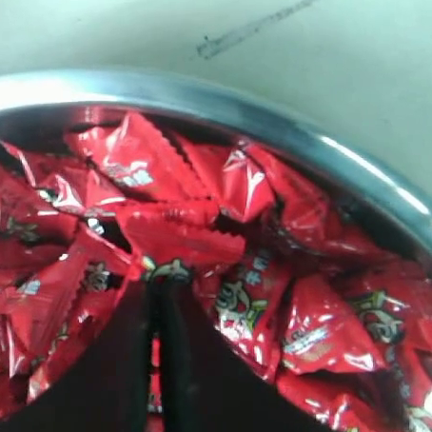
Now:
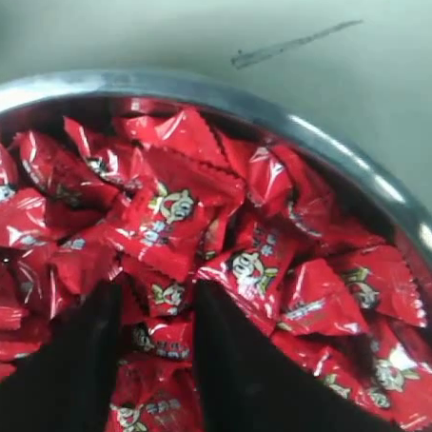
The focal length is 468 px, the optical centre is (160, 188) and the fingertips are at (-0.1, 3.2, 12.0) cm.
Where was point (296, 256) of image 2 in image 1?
[290, 283]
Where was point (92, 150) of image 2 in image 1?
[38, 178]
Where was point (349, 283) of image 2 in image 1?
[362, 311]
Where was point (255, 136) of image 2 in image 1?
[223, 138]
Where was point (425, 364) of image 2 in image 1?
out of view
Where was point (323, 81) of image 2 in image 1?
[311, 62]
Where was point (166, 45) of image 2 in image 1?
[119, 40]
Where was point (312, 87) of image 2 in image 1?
[299, 70]
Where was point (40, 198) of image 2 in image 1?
out of view
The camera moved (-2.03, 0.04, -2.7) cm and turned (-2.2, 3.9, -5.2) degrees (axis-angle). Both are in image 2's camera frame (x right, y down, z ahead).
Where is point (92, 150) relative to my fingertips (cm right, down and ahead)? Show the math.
In image 1: (38, 178)
Lens distortion: small
Without the rotation = (38, 178) rotated by (2.2, -3.9, 5.2) degrees = (5, 147)
Parallax in x = 5 − 92 = -87 px
Pixels from centre = 5 − 160 = -155 px
Depth = (focal length × move right − pixels from centre × move ahead) ÷ parallax = (468 × (-2.03) − (-155) × (-2.7)) ÷ (-87) = (-950.04 − 418.5) ÷ (-87) = -1368.54 ÷ (-87) = 15.7 cm
Right of the camera = (x − centre x) × depth ÷ focal length = (92 − 160) × 15.7 ÷ 468 = -2.3 cm
Down from the camera = (y − centre y) × depth ÷ focal length = (150 − 188) × 15.7 ÷ 468 = -1.3 cm
From the fingertips = (right, down, depth) − fingertips = (-2.3, -1.3, 15.7) − (-0.1, 3.2, 12.0) = (-2.2, -4.5, 3.7) cm
Between the fingers? no
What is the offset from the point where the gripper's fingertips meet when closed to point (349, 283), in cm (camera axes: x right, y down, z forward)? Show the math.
In image 1: (362, 311)
Lens distortion: small
Without the rotation = (362, 311) rotated by (2.2, -3.9, 5.2) degrees = (313, 305)
Parallax in x = 313 − 349 = -36 px
Pixels from centre = 313 − 160 = 153 px
Depth = (focal length × move right − pixels from centre × move ahead) ÷ parallax = (468 × (-2.03) − 153 × (-2.7)) ÷ (-36) = (-950.04 − (-413.1)) ÷ (-36) = -536.94 ÷ (-36) = 14.9 cm
Right of the camera = (x − centre x) × depth ÷ focal length = (349 − 160) × 14.9 ÷ 468 = 6.0 cm
Down from the camera = (y − centre y) × depth ÷ focal length = (283 − 188) × 14.9 ÷ 468 = 3.0 cm
From the fingertips = (right, down, depth) − fingertips = (6.0, 3.0, 14.9) − (-0.1, 3.2, 12.0) = (6.1, -0.2, 2.9) cm
Between the fingers? no
